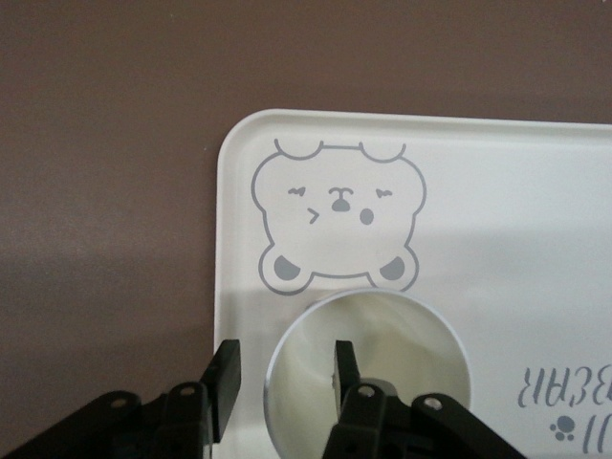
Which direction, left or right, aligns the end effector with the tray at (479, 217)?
It's right for the tray at (479, 217).
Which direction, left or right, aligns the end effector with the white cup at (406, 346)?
It's right for the white cup at (406, 346).
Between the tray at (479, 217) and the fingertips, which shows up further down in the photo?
In the photo, the fingertips appear further down.
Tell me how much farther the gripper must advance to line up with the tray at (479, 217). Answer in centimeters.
Estimated 6.8 centimeters.
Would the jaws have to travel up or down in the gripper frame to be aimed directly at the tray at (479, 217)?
Move up.
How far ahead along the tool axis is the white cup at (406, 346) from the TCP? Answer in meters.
I'd say 0.037 meters.
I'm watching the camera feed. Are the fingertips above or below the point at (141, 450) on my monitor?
The fingertips appear above the point at (141, 450) in the picture.
